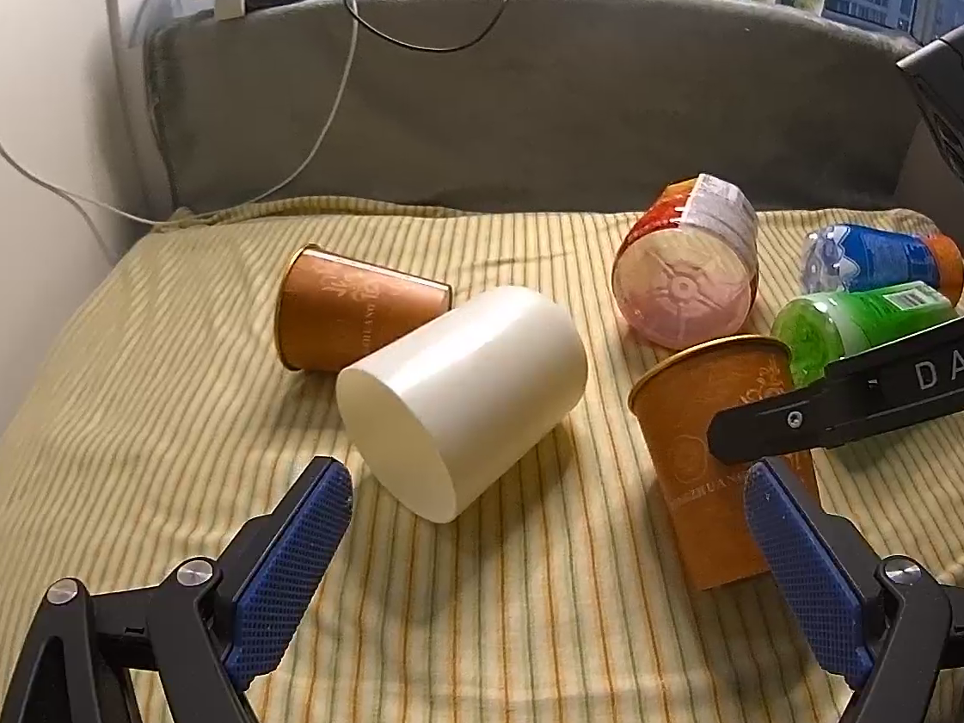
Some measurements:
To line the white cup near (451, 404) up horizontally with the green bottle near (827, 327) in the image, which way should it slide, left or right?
right

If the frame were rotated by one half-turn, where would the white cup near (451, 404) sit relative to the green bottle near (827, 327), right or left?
right

